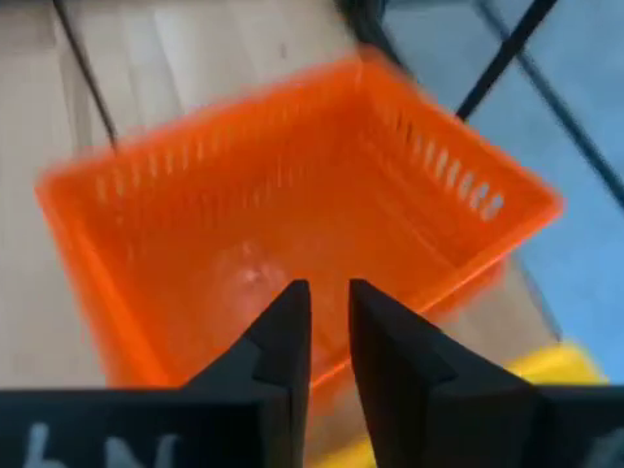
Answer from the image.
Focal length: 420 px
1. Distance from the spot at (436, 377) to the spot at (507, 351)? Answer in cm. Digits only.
19.6
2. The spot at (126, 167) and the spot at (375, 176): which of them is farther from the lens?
spot at (375, 176)
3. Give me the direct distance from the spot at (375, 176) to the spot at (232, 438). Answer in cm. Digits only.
24.2
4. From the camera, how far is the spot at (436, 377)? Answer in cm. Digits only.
6.1
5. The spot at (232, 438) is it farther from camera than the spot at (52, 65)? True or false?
false
